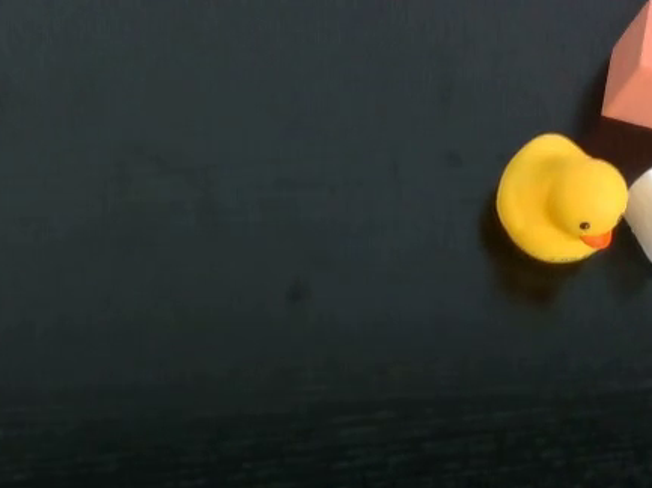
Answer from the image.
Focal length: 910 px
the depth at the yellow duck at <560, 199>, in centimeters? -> About 39.1 cm.
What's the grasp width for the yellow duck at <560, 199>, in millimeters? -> I'd say 56 mm.
